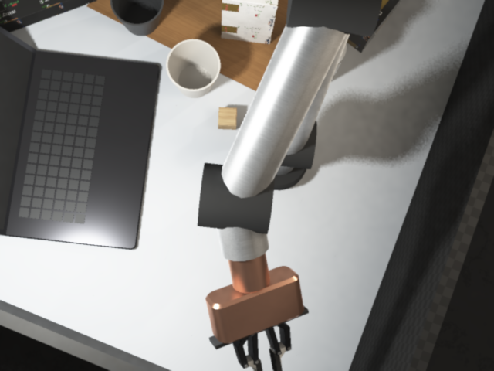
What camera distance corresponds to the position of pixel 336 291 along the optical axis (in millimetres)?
1277

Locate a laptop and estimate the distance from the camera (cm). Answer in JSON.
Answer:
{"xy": [73, 144], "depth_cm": 128.8}

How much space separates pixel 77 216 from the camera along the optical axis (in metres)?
1.267

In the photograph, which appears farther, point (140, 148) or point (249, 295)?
point (140, 148)

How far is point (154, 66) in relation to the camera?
1319 mm

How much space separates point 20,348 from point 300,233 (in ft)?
3.307

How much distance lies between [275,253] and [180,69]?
1.201ft

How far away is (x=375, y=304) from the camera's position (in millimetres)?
1256

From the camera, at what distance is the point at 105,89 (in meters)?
1.308

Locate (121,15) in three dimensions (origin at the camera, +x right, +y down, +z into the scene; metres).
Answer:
(-0.222, -0.300, 1.313)

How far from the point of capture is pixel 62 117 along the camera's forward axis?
129.5 centimetres

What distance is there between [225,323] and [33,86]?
0.624 m

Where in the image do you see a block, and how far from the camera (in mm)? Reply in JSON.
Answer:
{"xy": [227, 118], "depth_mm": 1288}

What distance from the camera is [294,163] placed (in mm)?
1138

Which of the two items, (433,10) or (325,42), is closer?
(325,42)

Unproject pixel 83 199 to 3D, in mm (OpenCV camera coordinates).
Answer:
(-280, 23, 1272)

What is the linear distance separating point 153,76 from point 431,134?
507 millimetres

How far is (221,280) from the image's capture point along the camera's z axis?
127.2 centimetres
